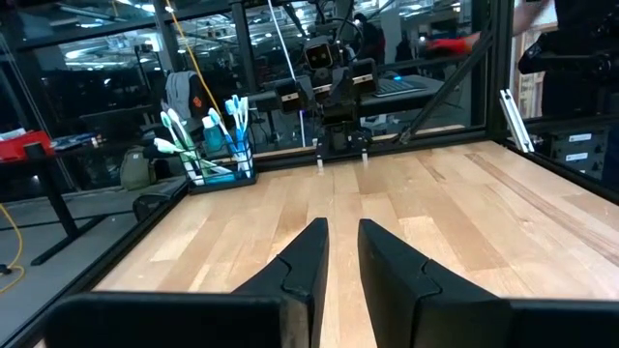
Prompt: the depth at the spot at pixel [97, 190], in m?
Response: 3.725 m

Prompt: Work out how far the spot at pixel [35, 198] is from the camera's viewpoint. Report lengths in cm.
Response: 373.1 cm

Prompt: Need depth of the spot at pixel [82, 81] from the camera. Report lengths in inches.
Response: 139.6 in

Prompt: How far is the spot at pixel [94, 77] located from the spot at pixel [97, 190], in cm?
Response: 131.8 cm

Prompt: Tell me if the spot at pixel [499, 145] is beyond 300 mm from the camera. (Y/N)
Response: Y

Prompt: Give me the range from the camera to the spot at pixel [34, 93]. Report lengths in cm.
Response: 351.4 cm

